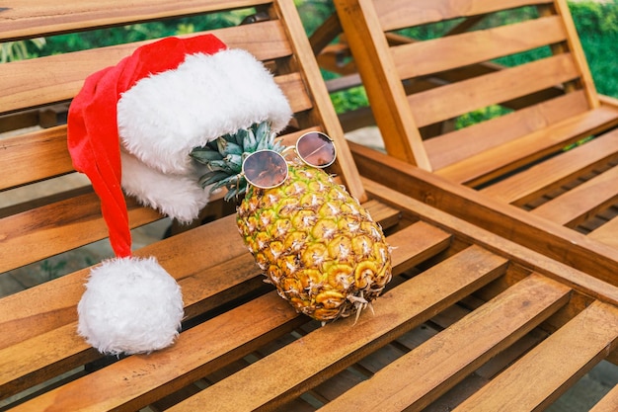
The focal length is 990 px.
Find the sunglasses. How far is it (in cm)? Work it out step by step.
Location: (277, 164)
Endpoints: (243, 176), (334, 143)
Size in the image = sqrt((334 - 243)^2 + (176 - 143)^2) = 97 px
Real size ≈ 11.7 cm
Depth = focal length * real size / size in the image = 990 * 11.7 / 97 = 119.4 cm
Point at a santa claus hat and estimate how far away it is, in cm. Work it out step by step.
Location: (157, 168)
Endpoints: (104, 352), (195, 38)
Size in the image = sqrt((195 - 104)^2 + (352 - 38)^2) = 327 px
Real size ≈ 40.4 cm
Depth = focal length * real size / size in the image = 990 * 40.4 / 327 = 122.3 cm
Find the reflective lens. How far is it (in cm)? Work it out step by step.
Location: (265, 169)
Endpoints: (243, 167), (286, 171)
Size in the image = sqrt((286 - 243)^2 + (171 - 167)^2) = 43 px
Real size ≈ 5.3 cm
Depth = focal length * real size / size in the image = 990 * 5.3 / 43 = 122.0 cm
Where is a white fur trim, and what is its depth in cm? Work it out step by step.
Location: (196, 107)
Endpoints: (119, 134), (273, 81)
Size in the image = sqrt((273 - 119)^2 + (134 - 81)^2) = 163 px
Real size ≈ 20.3 cm
Depth = focal length * real size / size in the image = 990 * 20.3 / 163 = 123.3 cm
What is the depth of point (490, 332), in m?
1.208
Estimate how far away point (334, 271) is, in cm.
112.8
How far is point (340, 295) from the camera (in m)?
1.134
